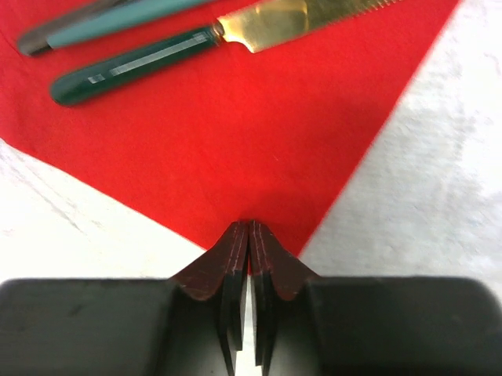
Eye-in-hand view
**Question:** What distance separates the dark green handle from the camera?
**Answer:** 5.4 inches.

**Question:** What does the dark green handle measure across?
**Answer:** 0.4 inches.

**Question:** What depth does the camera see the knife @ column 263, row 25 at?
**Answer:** 5.0 inches.

